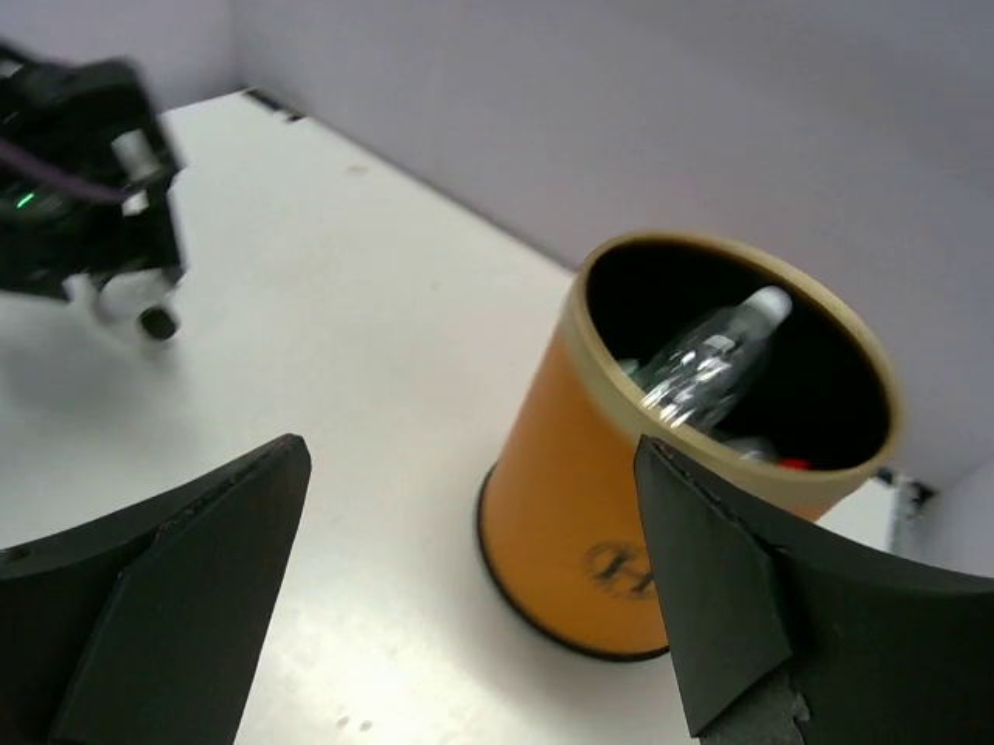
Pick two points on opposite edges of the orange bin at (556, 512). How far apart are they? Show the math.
Real size ≈ 34.5 cm
Opposite edges: (490, 571), (823, 287)
Apparent size = √((823 − 490)² + (571 − 287)²) = 438 px
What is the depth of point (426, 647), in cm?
46.6
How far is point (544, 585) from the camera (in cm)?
45.9
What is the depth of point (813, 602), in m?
0.07
